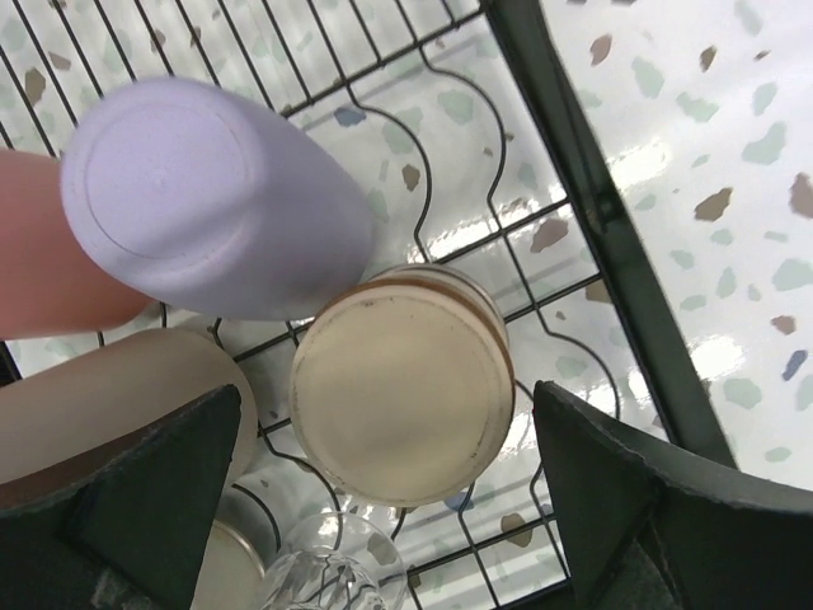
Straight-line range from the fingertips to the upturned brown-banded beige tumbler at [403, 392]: 1.3 centimeters.
